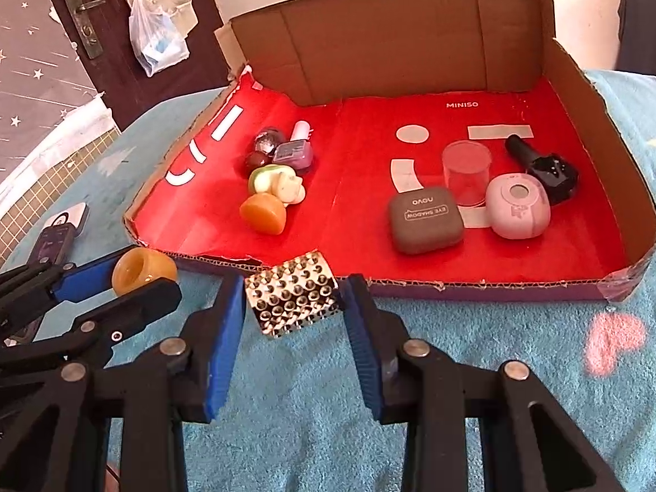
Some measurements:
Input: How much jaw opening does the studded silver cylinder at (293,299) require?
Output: around 28 millimeters
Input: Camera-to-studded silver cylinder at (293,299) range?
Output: around 109 millimeters
